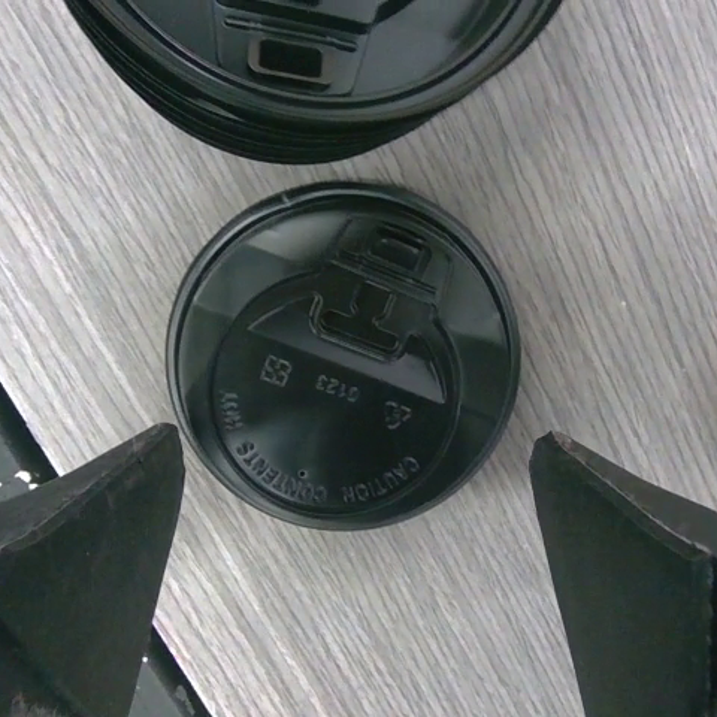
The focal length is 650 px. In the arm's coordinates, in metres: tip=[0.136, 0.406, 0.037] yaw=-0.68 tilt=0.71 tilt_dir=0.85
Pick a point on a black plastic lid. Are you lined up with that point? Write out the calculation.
Black plastic lid: pixel (342, 351)
Spot straight below the gripper: (355, 437)
Gap right in the picture: about -0.003 m
Gap up in the picture: about 0.021 m
Picture right, in the arm's axes = (cos(yaw), sin(yaw)) = (cos(-0.68), sin(-0.68)) = (0.778, -0.629)
Picture up, in the arm's axes = (-sin(yaw), cos(yaw)) = (0.629, 0.778)
Move = gap right * picture right + gap up * picture up = -0.003 * (0.778, -0.629) + 0.021 * (0.629, 0.778) = (0.011, 0.018) m
Target = tip + move = (0.136, 0.406) + (0.011, 0.018) = (0.147, 0.424) m
Distance to move = sqrt(0.011^2 + 0.018^2) = 0.021 m
Lined up (within 0.02 m)? 0.021 >= 0.02, so no
